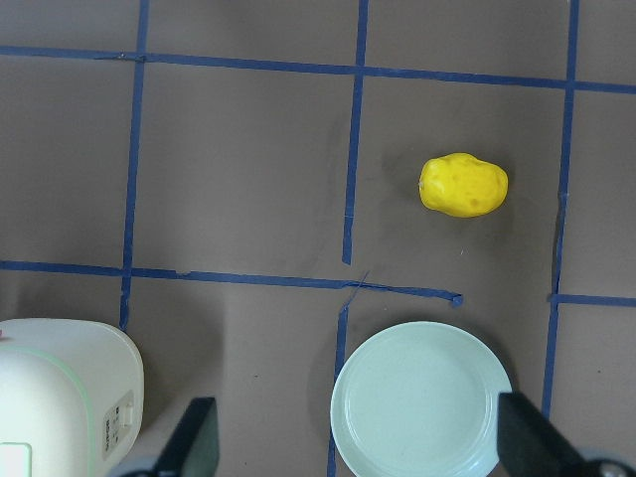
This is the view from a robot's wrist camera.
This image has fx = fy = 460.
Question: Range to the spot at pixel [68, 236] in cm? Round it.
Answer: 51

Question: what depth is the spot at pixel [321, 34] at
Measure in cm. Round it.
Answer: 51

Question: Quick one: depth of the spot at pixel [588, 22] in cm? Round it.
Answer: 51

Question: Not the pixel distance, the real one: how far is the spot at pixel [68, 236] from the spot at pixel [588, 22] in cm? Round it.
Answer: 63

